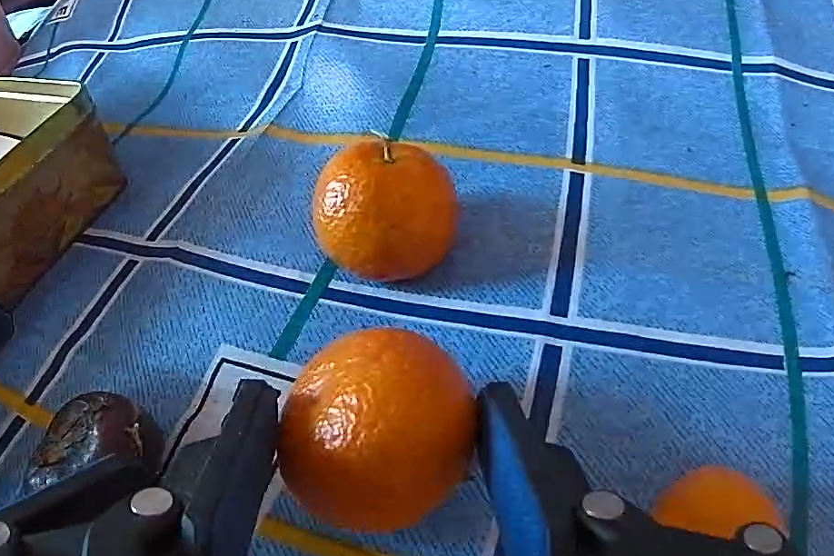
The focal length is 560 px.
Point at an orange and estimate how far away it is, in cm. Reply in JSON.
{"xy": [378, 428], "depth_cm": 10.3}
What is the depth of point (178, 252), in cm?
20.1
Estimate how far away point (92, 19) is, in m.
0.354
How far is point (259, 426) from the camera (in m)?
0.102
